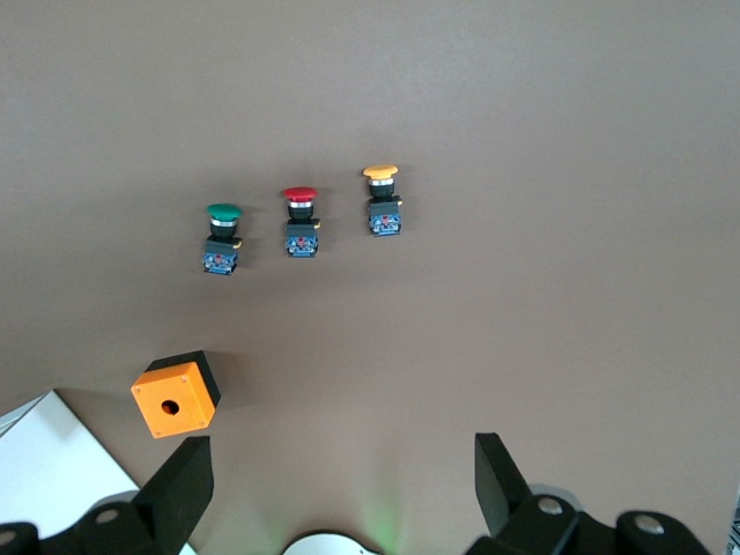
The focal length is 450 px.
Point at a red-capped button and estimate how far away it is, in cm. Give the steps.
Pixel: (296, 193)
Endpoints: (285, 194), (316, 194)
Size in pixels = 316 − 285 = 31 px
Real size ≈ 3.5 cm
Depth = focal length × real size ÷ size in pixels = 450 × 3.5 ÷ 31 = 50.8 cm
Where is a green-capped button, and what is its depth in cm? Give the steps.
Pixel: (224, 213)
Endpoints: (209, 212), (242, 212)
Size in pixels = 242 − 209 = 33 px
Real size ≈ 3.5 cm
Depth = focal length × real size ÷ size in pixels = 450 × 3.5 ÷ 33 = 47.7 cm
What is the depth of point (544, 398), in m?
0.64
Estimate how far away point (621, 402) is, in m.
0.65
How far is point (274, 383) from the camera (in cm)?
61.1
